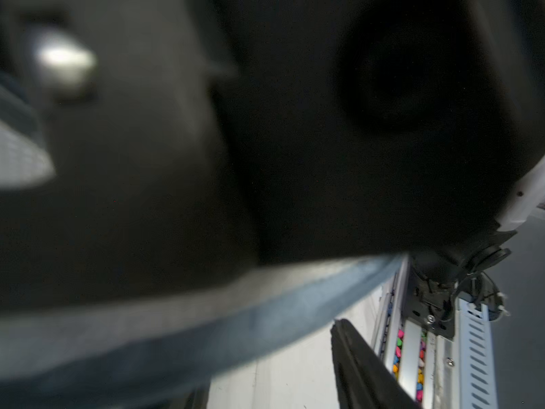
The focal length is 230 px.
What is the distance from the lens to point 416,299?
36.1 centimetres

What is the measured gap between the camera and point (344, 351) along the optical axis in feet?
0.269

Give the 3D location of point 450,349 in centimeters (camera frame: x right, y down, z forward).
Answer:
(25.2, 19.1, 32.2)

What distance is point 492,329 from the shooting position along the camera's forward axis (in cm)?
34.0

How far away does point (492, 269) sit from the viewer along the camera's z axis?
408mm

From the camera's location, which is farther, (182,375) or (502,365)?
(502,365)

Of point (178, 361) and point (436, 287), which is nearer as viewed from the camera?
point (178, 361)

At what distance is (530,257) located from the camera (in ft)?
1.399

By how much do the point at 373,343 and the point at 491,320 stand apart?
194mm

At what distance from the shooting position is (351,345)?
0.262ft

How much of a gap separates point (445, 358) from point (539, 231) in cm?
38.4

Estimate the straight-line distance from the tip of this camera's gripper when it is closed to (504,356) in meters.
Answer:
0.420

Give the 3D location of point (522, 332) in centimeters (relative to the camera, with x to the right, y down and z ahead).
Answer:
(37.4, 17.9, 33.9)

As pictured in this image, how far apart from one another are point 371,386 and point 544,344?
1.547 ft

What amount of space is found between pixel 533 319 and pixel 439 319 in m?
0.156

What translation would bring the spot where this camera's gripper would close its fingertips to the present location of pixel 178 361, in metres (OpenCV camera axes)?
(-0.015, -0.028, -0.062)

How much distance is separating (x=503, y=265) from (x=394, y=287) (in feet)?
0.725

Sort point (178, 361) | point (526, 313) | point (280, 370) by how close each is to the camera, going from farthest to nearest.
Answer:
1. point (526, 313)
2. point (280, 370)
3. point (178, 361)

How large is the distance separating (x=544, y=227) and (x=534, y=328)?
0.844ft

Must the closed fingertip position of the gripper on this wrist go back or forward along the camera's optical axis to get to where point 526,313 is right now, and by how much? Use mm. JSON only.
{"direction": "forward", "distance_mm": 261}

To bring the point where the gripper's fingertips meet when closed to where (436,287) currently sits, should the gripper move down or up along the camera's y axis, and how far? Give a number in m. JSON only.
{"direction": "down", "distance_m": 0.077}

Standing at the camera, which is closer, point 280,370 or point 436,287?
point 280,370

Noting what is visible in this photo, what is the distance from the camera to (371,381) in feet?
0.220

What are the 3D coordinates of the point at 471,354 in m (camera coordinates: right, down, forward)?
(0.278, 0.196, 0.317)

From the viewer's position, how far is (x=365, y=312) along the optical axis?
353mm

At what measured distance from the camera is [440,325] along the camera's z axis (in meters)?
0.335

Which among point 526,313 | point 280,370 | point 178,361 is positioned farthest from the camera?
point 526,313
